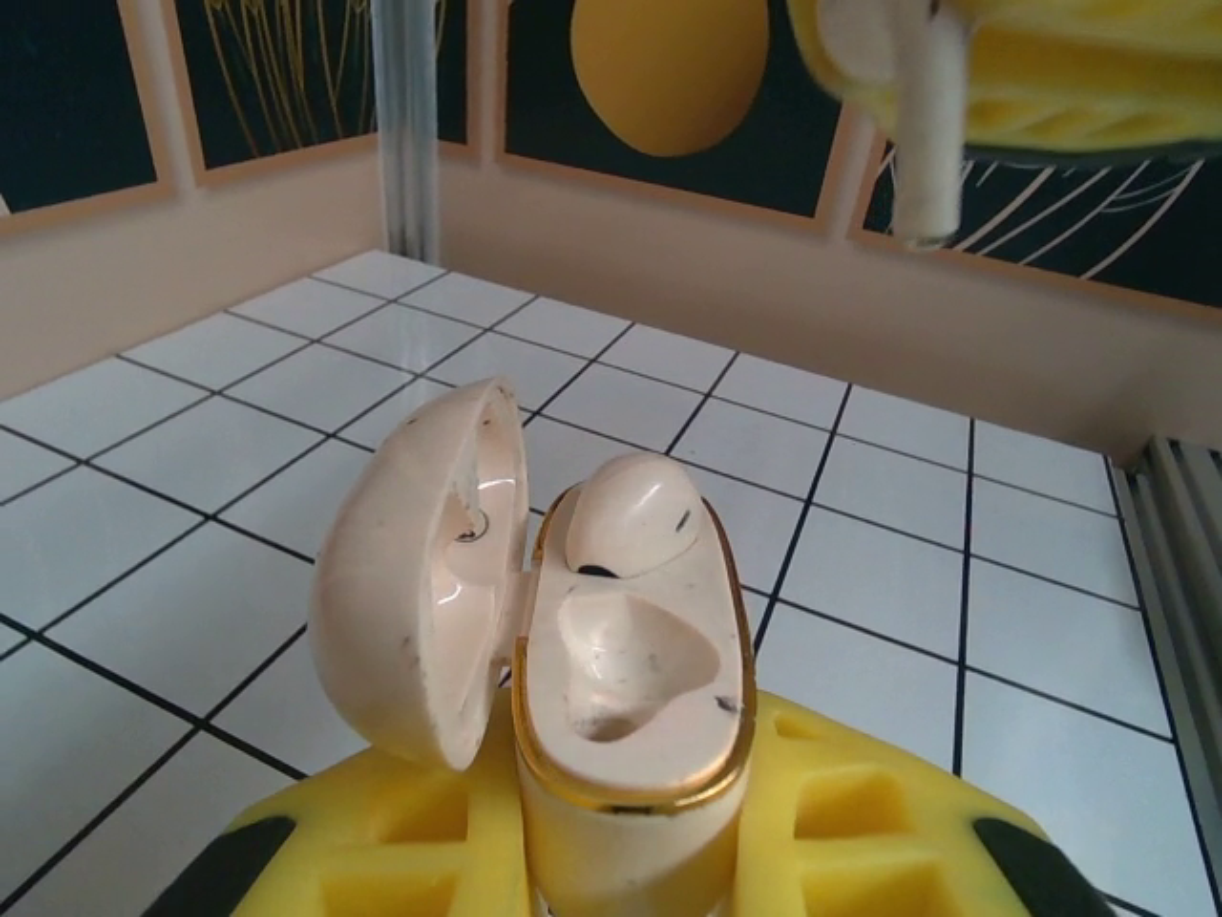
Measuring sideways from the lid @ (417, 574), which edge of the frame, right or left, could a ruler reach only in the longest distance?
=> right
Which side edge, right or left, would the lid @ (417, 574) leave the frame through if it took the shortest horizontal path out?
=> left
